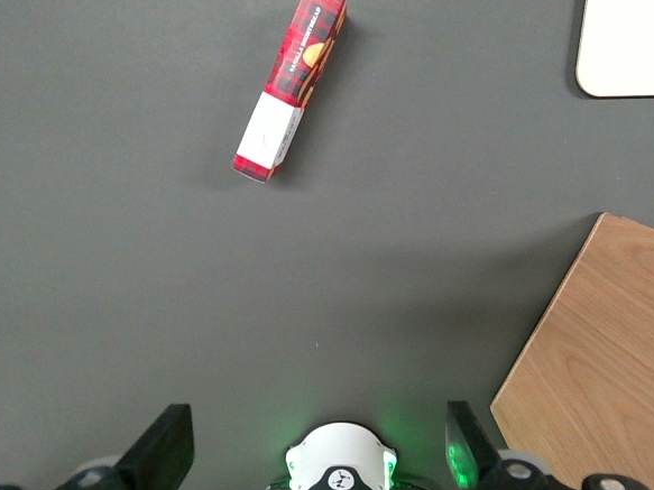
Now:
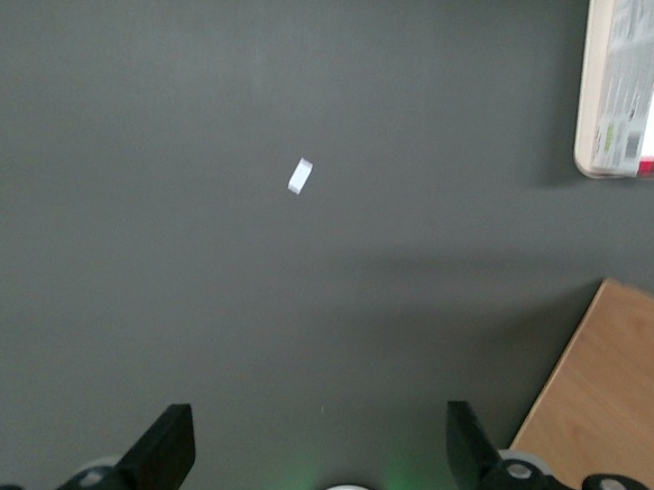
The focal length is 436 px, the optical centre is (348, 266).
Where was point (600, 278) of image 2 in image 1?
[597, 212]
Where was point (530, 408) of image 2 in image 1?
[524, 345]
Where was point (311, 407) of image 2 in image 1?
[305, 343]
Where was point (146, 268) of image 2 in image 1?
[137, 199]
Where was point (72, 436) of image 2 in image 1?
[70, 372]
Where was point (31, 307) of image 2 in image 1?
[24, 240]
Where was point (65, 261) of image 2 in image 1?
[56, 192]
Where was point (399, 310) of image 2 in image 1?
[394, 242]
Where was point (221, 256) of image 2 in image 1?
[213, 186]
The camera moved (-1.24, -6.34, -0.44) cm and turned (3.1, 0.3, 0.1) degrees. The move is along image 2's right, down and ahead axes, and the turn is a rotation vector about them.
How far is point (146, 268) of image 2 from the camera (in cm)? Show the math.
In image 1: (137, 199)
Lens distortion: small
With the camera's turn undone = (137, 199) rotated by (-3.1, -0.3, -0.1) degrees = (136, 223)
Disparity in y = 223 - 268 = -45 px
Pixels from centre = 223 - 266 = -43 px
Depth = (focal length * move down - pixels from centre * move ahead) / disparity = (436 * (-6.34) - (-43) * (-0.44)) / (-45) = (-2764.24 - 18.92) / (-45) = -2783.16 / (-45) = 61.8 cm
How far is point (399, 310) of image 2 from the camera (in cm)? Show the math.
In image 1: (394, 242)
Lens distortion: small
With the camera's turn undone = (394, 242) rotated by (-3.1, -0.3, -0.1) degrees = (392, 266)
Disparity in y = 266 - 310 = -44 px
Pixels from centre = 266 - 266 = 0 px
Depth = (focal length * move down - pixels from centre * move ahead) / disparity = (436 * (-6.34) - 0 * (-0.44)) / (-44) = (-2764.24 - 0) / (-44) = -2764.24 / (-44) = 62.8 cm
